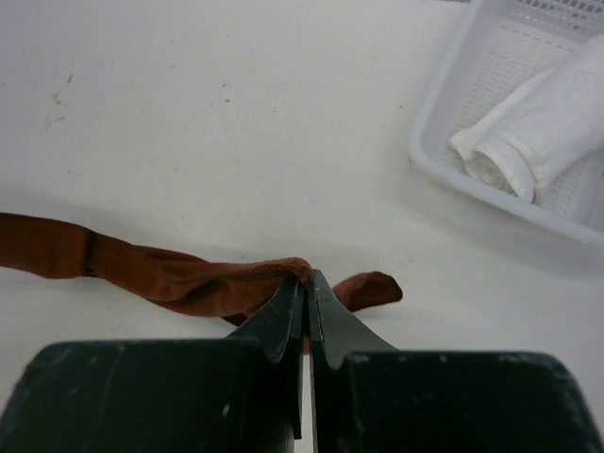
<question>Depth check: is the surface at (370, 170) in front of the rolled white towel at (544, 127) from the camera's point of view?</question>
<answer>No.</answer>
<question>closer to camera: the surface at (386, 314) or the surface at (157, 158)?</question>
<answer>surface at (386, 314)</answer>
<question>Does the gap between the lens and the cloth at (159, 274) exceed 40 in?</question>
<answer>No.</answer>
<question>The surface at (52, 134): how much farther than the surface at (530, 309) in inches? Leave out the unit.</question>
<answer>4.0</answer>
